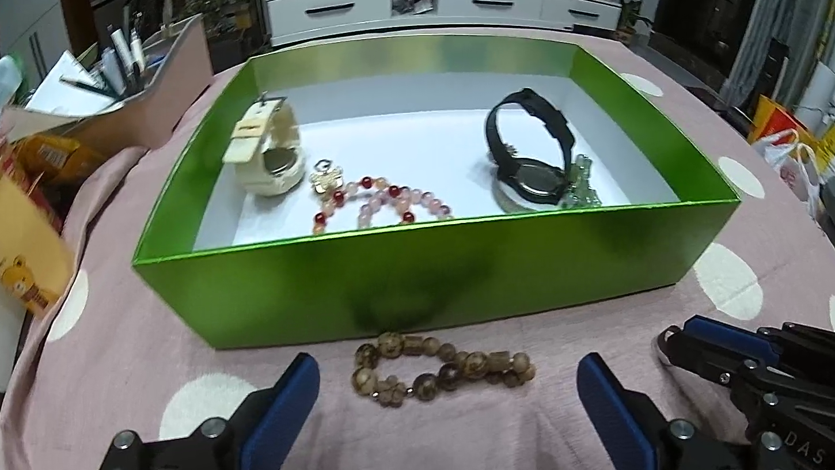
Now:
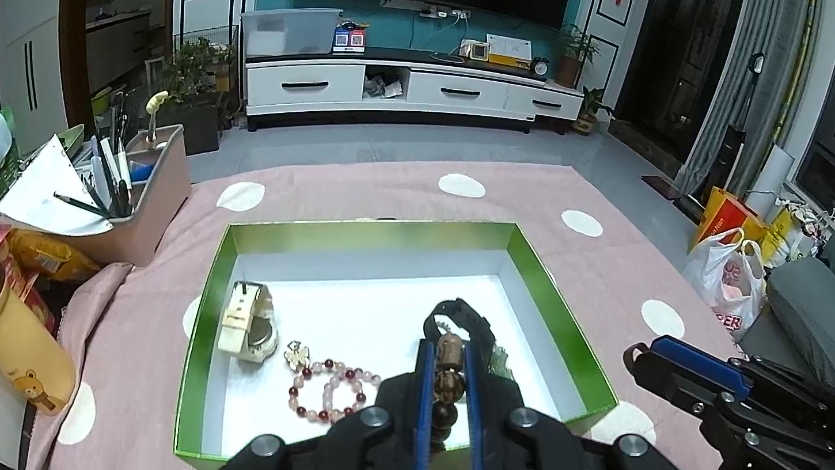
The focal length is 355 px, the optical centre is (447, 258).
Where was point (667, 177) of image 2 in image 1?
[711, 90]
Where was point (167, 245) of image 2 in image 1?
[185, 123]
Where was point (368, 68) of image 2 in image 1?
out of view
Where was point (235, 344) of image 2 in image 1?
[245, 152]
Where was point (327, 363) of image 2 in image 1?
[365, 183]
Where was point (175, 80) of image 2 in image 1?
hidden
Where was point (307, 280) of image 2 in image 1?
[342, 117]
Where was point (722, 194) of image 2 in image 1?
[771, 103]
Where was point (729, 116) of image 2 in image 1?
[771, 29]
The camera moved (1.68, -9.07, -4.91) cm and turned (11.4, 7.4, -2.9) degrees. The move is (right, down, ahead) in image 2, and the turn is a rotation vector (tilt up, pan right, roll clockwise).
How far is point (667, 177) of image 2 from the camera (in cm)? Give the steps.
Match in image 1: (711, 90)
Lens distortion: too large to triangulate
Depth: about 218.8 cm
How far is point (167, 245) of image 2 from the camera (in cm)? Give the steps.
Match in image 1: (185, 123)
Lens distortion: too large to triangulate
Depth: about 32.3 cm
